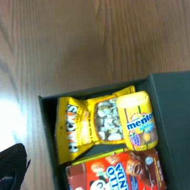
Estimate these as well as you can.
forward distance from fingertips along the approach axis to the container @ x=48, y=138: 5.2 inches
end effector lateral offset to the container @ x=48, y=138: left by 3.5 inches
